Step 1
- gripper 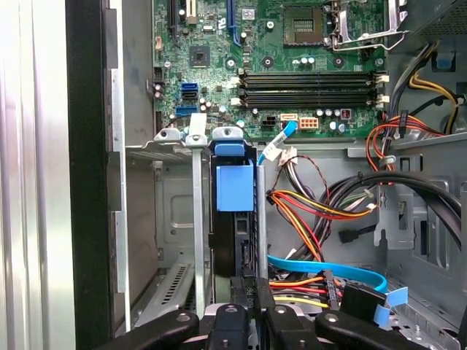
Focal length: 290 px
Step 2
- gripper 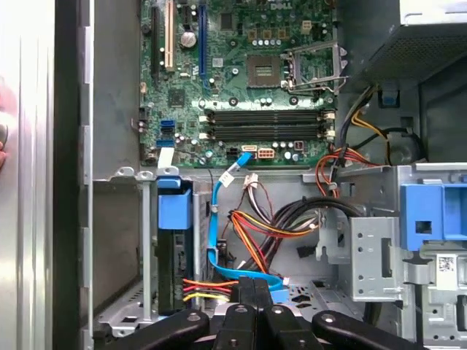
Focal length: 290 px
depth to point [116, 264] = 0.303m
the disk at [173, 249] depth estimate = 0.226m
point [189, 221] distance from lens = 0.227m
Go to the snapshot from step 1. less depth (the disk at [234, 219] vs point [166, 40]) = The disk at [234, 219]
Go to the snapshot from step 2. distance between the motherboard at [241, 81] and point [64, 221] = 0.258m
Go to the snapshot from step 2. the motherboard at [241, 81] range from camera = 0.367m
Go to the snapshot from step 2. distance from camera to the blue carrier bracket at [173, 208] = 0.223m
